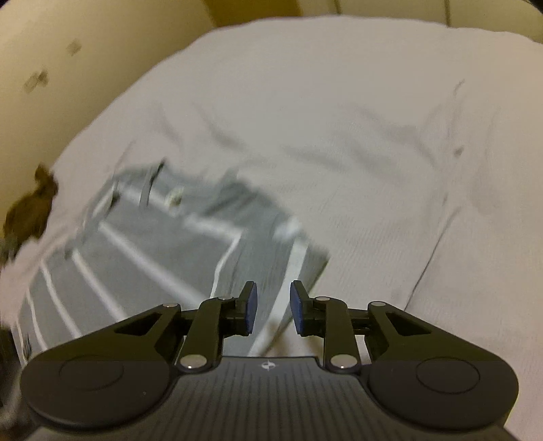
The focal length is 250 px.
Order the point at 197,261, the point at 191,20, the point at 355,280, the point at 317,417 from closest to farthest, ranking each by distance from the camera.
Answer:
the point at 317,417
the point at 355,280
the point at 197,261
the point at 191,20

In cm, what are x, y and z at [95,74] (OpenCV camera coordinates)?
(-114.2, -105.2, 114.2)

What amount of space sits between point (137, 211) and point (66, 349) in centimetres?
32.6

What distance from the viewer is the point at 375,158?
0.783ft

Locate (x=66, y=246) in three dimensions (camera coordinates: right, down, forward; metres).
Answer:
(-0.372, 0.026, 0.361)

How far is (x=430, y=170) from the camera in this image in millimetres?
208

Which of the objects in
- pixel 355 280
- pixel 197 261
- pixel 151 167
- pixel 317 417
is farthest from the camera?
pixel 151 167

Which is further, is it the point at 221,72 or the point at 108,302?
the point at 221,72

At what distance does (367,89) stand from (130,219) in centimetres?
38.8

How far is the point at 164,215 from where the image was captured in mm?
313

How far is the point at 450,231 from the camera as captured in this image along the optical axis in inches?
6.92

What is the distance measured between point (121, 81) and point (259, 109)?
1655 mm

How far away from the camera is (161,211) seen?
0.319 meters

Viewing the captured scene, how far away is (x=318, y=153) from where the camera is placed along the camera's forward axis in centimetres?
26.7

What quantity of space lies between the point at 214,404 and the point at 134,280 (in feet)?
0.915

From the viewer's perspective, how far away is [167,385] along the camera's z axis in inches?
1.82

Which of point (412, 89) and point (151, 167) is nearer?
point (412, 89)

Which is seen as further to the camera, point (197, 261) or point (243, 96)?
point (243, 96)

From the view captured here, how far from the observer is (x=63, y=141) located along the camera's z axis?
1168 mm

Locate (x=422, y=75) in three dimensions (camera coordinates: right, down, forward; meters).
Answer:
(0.235, -0.237, 0.273)

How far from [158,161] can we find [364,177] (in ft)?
1.037

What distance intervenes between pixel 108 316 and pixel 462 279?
37.0 cm

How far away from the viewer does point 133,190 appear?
0.367 metres
